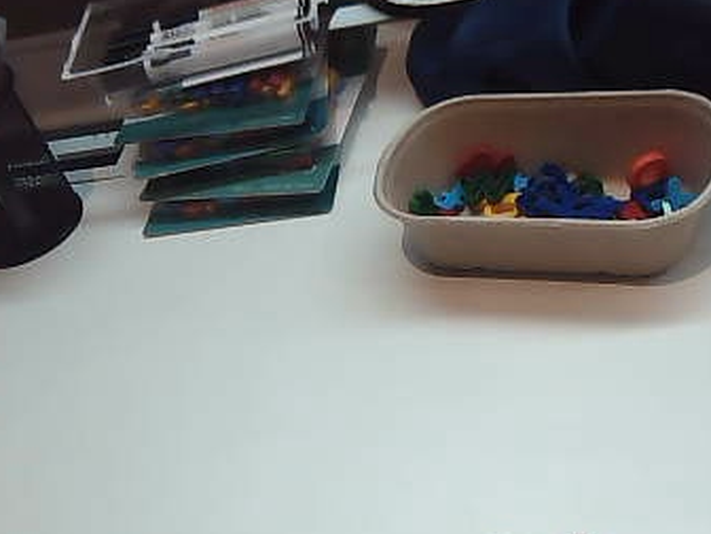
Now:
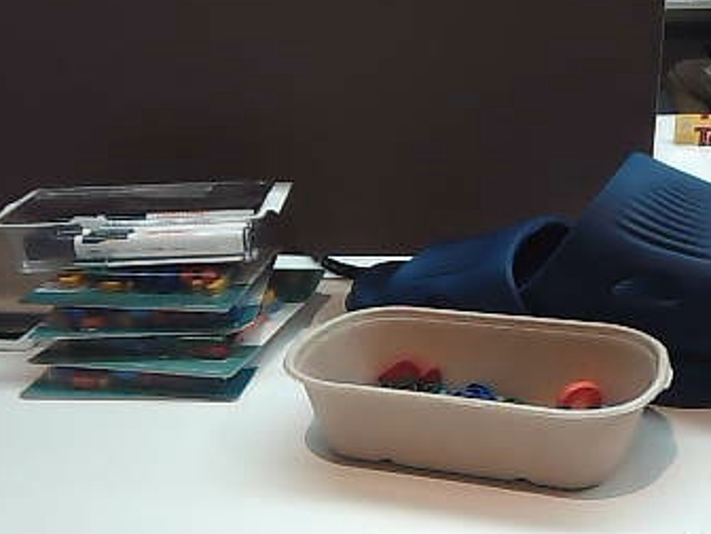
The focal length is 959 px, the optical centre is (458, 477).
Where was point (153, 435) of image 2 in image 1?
[270, 264]
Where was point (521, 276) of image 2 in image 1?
[578, 32]
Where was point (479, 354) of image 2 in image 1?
[548, 135]
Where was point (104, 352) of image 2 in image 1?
[203, 179]
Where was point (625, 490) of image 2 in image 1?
[698, 268]
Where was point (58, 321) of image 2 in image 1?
[152, 154]
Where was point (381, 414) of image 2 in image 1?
[469, 237]
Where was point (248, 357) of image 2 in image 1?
[332, 158]
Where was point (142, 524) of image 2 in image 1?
[291, 365]
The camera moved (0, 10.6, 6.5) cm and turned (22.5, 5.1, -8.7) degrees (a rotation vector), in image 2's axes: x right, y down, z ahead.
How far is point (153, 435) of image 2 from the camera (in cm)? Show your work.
Match in image 1: (270, 264)
Lens distortion: small
Corrected for the turn = (270, 264) rotated by (-22.5, -5.1, 8.7) degrees = (188, 611)
Disparity in y = 611 - 435 = 176 px
Pixels from centre = 611 - 477 = 134 px
Depth = (focal length * move down - pixels from centre * move ahead) / disparity = (959 * 10.6 - 134 * 6.5) / 176 = (10165.4 - 871) / 176 = 9294.4 / 176 = 52.8 cm
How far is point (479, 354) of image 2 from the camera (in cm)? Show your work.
Match in image 1: (548, 135)
Lens distortion: small
Corrected for the turn = (548, 135) rotated by (-22.5, -5.1, 8.7) degrees = (479, 535)
Disparity in y = 535 - 354 = 181 px
Pixels from centre = 535 - 477 = 58 px
Depth = (focal length * move down - pixels from centre * move ahead) / disparity = (959 * 10.6 - 58 * 6.5) / 181 = (10165.4 - 377) / 181 = 9788.4 / 181 = 54.1 cm
